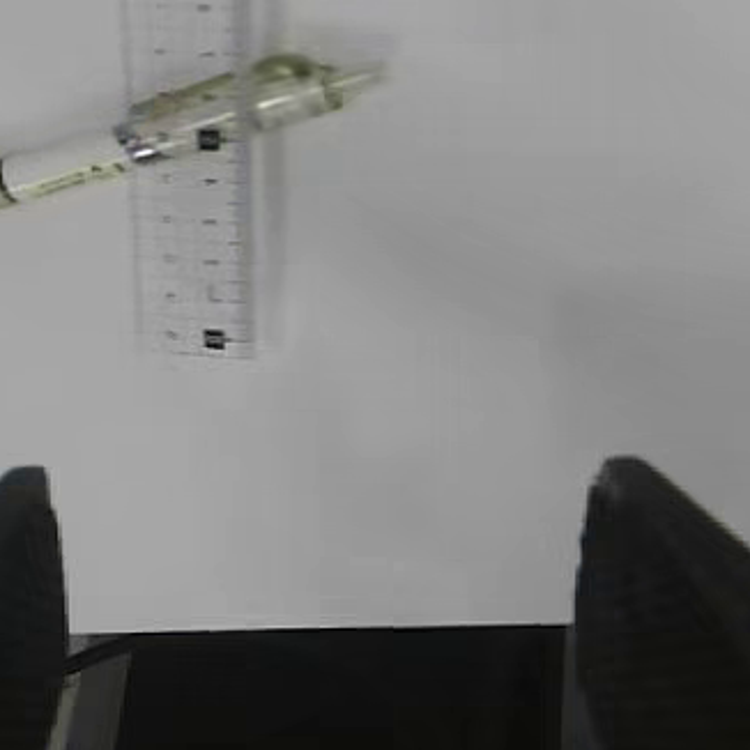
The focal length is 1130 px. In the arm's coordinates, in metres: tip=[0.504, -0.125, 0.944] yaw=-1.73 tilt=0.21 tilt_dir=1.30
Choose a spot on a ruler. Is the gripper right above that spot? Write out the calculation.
Ruler: pixel (192, 95)
Where the gripper would land: (440, 109)
Offset right in the picture ≈ -0.057 m
Offset up in the picture ≈ 0.002 m
Picture right, in the arm's axes = (cos(yaw), sin(yaw)) = (cos(-1.73), sin(-1.73)) = (-0.159, -0.987)
Picture up, in the arm's axes = (-sin(yaw), cos(yaw)) = (0.987, -0.159)
Move = offset right * picture right + offset up * picture up = -0.057 * (-0.159, -0.987) + 0.002 * (0.987, -0.159) = (0.011, 0.056) m
New position = tip + move = (0.504, -0.125) + (0.011, 0.056) = (0.515, -0.069) m
Distance to move = sqrt(0.011^2 + 0.056^2) = 0.057 m
Lined up (within 0.02 m)? 0.057 >= 0.02, so no
